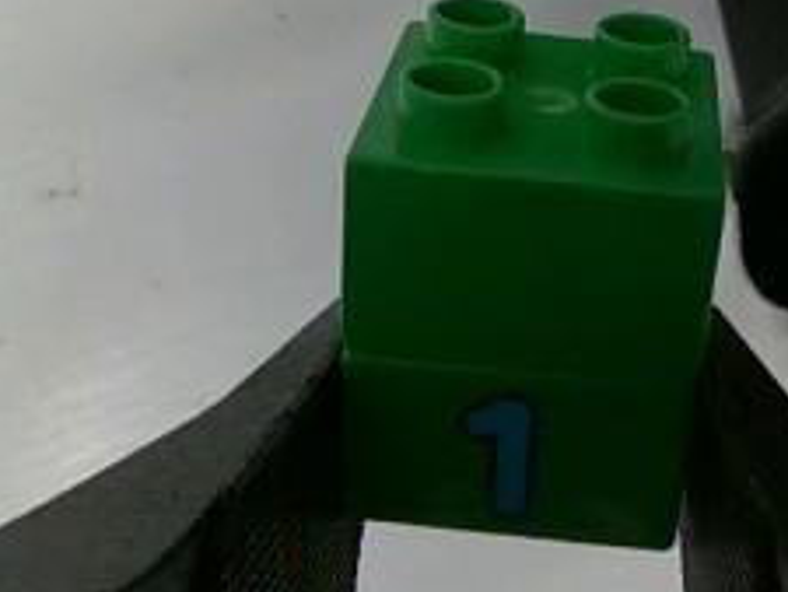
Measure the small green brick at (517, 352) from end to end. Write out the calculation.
True size ~ 4.8 cm
Edge pixels: (499, 531), (551, 36)
Apparent size = sqrt((551 - 499)**2 + (531 - 36)**2) = 498 px
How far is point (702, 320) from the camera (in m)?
0.12
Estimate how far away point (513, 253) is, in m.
0.12
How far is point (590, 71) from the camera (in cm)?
13.2
